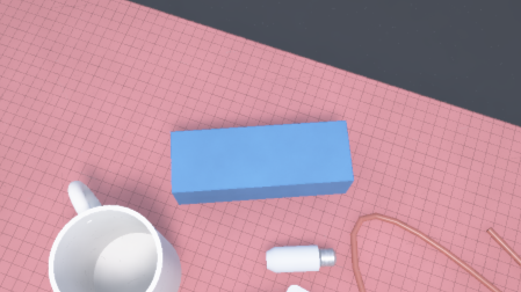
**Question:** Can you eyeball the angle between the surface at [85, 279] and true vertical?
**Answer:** 0°

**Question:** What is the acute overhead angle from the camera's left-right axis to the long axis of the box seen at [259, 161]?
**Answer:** 4°

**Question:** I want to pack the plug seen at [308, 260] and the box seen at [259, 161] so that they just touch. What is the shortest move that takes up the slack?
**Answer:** 4 centimeters

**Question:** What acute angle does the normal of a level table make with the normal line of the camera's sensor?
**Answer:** 19°

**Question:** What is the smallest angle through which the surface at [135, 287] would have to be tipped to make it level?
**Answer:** 0°

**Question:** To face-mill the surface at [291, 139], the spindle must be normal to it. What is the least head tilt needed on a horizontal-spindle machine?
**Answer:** 90°

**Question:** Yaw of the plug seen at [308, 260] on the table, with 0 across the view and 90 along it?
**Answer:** 3°

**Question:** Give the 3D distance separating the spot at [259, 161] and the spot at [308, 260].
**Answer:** 9 centimeters

